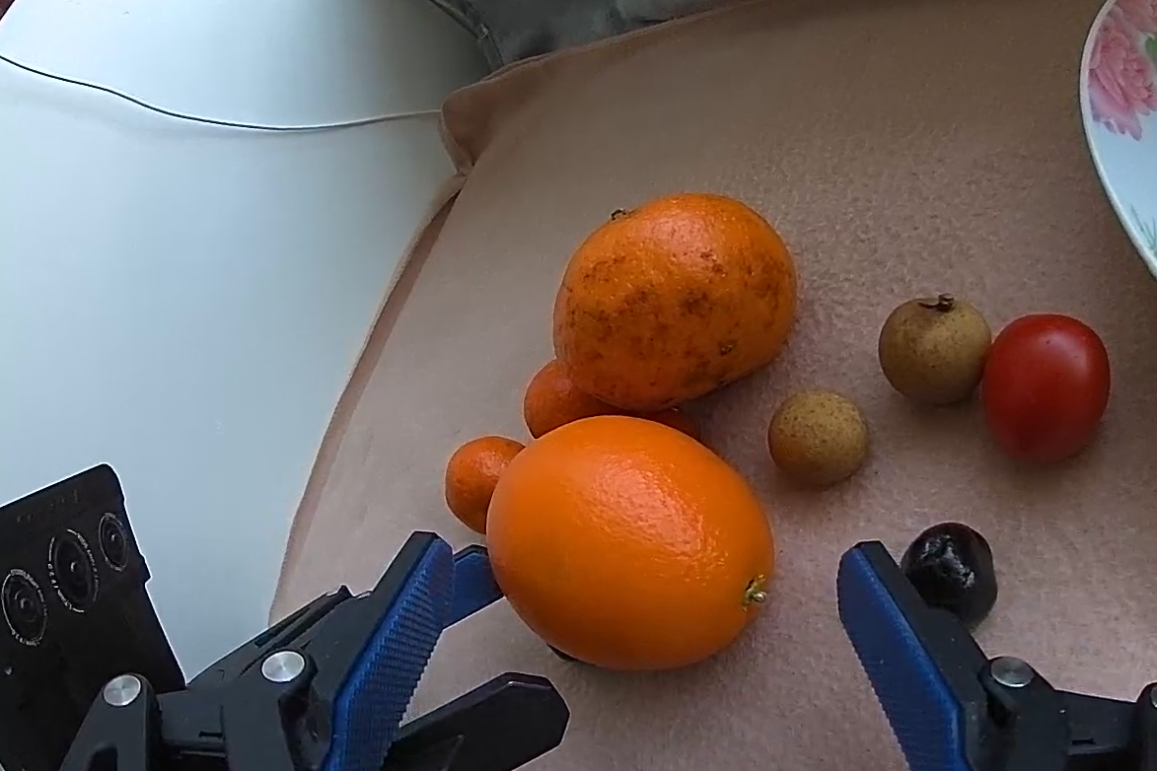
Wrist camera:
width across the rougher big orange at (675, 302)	2.7 inches.
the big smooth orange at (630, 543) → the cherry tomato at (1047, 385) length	3.7 inches.
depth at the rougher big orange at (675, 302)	5.8 inches.
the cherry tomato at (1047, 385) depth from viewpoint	4.2 inches.
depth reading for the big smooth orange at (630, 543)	4.9 inches.
